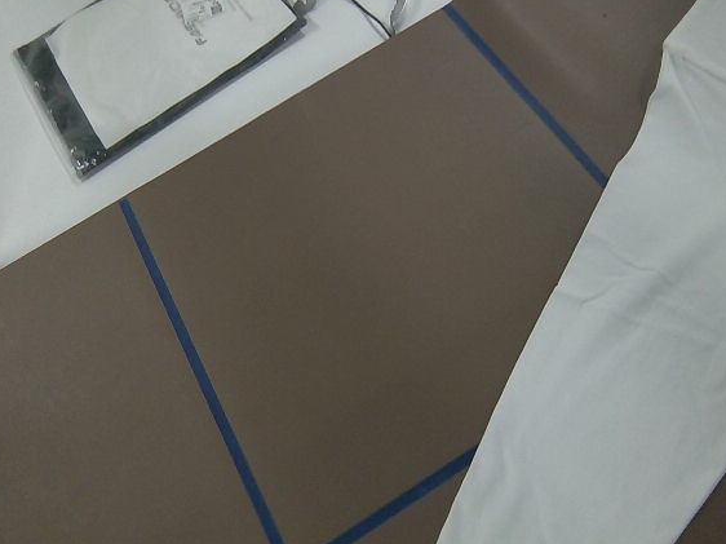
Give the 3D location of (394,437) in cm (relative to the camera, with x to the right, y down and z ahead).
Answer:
(2.6, 13.6, 49.5)

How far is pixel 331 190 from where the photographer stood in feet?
1.94

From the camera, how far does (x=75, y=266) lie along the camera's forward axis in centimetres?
61.1

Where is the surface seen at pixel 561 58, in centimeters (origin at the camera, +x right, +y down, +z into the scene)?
(20.0, -21.5, 59.7)

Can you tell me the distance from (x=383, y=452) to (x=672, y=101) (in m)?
0.42

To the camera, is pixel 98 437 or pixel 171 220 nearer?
pixel 98 437

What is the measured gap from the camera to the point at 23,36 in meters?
0.89

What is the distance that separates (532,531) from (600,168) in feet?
1.05

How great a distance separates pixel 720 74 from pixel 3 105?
0.89 m

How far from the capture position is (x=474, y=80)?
60.6 cm

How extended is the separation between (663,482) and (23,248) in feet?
2.41

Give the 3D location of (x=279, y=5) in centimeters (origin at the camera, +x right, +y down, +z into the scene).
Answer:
(-11.5, -36.8, 82.7)

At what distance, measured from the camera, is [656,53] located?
58.0 centimetres

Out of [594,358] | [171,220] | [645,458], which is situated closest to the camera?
[645,458]

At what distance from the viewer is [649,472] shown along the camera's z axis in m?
0.45

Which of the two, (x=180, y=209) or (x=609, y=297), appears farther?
(x=180, y=209)

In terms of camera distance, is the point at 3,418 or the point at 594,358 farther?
the point at 3,418

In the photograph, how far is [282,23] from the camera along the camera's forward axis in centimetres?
81.3

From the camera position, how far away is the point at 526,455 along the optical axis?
0.47m

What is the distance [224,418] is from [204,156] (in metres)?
0.27

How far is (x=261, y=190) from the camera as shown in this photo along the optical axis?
0.60 meters

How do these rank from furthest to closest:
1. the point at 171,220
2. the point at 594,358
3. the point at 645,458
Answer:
1. the point at 171,220
2. the point at 594,358
3. the point at 645,458

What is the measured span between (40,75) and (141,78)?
156 mm
